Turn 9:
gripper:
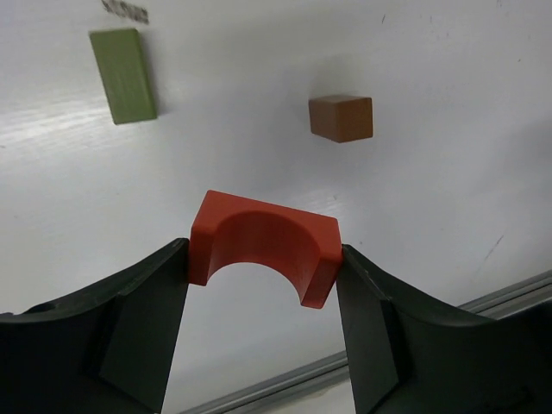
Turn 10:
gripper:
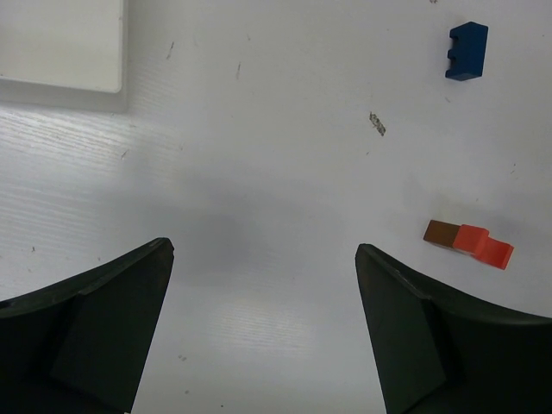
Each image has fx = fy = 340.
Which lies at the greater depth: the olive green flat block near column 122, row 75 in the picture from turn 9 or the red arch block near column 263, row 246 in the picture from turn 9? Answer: The olive green flat block
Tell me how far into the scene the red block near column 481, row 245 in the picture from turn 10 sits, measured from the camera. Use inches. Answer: Roughly 14.4 inches
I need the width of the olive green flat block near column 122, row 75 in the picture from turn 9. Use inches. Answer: Roughly 1.2 inches
